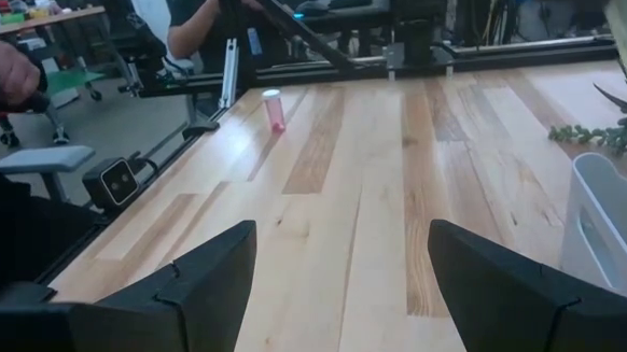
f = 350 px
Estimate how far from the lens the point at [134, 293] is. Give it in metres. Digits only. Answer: 0.06
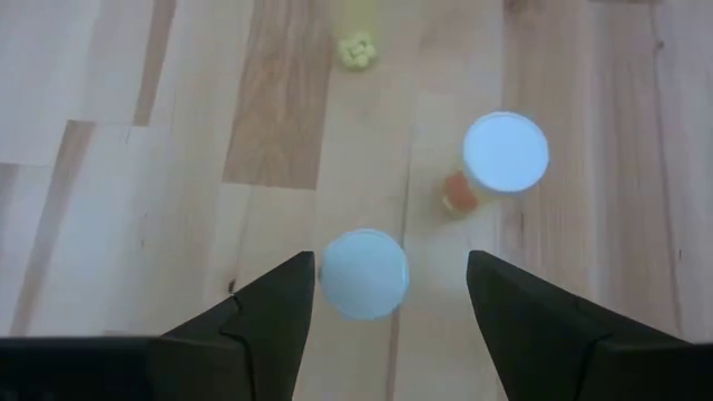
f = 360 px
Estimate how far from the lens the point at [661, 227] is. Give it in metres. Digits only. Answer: 0.17
